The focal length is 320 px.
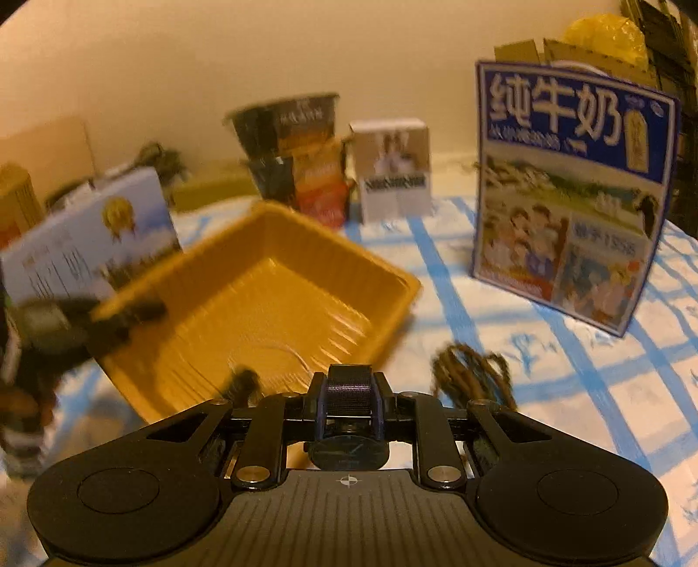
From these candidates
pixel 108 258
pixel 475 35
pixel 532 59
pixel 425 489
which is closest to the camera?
pixel 425 489

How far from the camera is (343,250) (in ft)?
1.166

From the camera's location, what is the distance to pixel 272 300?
0.364m

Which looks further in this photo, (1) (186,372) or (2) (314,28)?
(2) (314,28)

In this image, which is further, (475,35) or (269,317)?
(475,35)

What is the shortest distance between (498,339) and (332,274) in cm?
19.9

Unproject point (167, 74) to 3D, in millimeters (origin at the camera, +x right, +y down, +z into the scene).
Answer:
(-673, -849, 861)

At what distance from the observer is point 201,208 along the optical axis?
0.810 meters

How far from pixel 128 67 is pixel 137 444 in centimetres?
146.0

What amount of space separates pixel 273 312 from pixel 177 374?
125mm

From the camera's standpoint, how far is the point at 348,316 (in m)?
0.368

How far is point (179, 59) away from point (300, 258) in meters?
1.108

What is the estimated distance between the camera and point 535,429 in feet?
0.226

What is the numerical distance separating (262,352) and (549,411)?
27.6 cm

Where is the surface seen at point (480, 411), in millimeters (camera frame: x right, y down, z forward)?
(37, 30, 81)

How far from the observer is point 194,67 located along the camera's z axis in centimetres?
86.2

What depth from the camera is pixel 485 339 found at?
1.054 feet

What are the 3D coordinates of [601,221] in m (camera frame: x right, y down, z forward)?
(0.263, -0.082, 0.254)

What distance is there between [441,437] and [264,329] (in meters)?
0.285

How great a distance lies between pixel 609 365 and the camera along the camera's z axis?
0.256 metres

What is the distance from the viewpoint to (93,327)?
18.3cm

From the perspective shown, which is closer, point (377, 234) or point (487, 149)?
point (487, 149)

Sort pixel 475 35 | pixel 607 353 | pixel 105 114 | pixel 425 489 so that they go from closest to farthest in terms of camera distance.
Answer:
1. pixel 425 489
2. pixel 607 353
3. pixel 475 35
4. pixel 105 114
